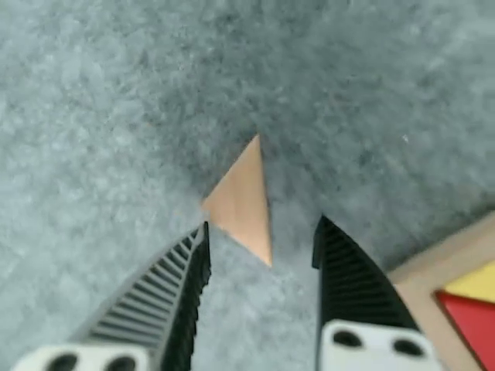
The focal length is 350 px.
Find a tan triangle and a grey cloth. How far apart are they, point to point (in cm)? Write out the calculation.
Tan triangle: pixel (240, 202), depth ≈ 13.7 cm
Grey cloth: pixel (117, 93), depth ≈ 13.8 cm
Offset across the image ≈ 6.5 cm
Depth offset = 13.8 − 13.7 = 0.1 cm
Straight-line distance = √(offset across the image² + depth offset²) = √(6.5² + 0.1²) = 6.5 cm
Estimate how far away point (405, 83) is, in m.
0.121
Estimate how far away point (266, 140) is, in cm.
13.3
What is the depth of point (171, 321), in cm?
8.4
